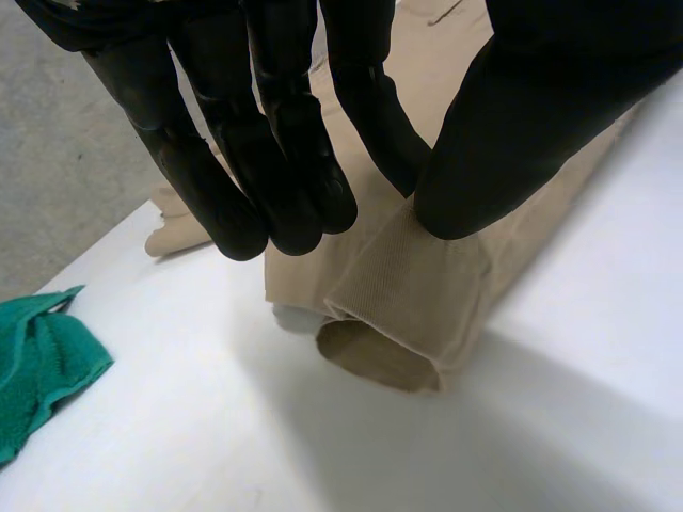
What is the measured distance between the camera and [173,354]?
0.869 ft

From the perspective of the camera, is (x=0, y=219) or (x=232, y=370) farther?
(x=0, y=219)

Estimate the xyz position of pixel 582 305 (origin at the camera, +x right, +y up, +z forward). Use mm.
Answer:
(89, -17, 154)

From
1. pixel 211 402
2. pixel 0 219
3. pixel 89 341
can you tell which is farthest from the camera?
pixel 0 219

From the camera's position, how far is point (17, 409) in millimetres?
290

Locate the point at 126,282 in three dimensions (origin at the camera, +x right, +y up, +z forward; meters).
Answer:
(-0.212, -0.022, 0.410)

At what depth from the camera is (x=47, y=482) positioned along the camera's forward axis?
0.757 feet

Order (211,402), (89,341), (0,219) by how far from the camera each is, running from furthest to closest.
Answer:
(0,219) → (89,341) → (211,402)

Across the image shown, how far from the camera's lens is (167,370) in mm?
255

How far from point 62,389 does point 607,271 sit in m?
0.33

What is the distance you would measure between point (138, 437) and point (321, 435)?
117 millimetres

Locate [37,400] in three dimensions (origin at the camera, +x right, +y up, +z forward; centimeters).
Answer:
(-21.5, -10.0, 29.3)

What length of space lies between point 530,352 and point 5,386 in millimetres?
362

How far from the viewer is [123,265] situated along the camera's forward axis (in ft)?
1.50

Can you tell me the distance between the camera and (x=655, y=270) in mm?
154

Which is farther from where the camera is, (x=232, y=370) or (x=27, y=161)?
(x=27, y=161)

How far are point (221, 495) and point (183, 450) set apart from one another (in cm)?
3.9

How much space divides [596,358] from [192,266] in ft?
0.99

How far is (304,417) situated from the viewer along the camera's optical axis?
0.587ft

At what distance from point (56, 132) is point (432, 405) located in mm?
625

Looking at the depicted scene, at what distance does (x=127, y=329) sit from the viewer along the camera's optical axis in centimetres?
32.8

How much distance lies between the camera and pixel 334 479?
153 mm
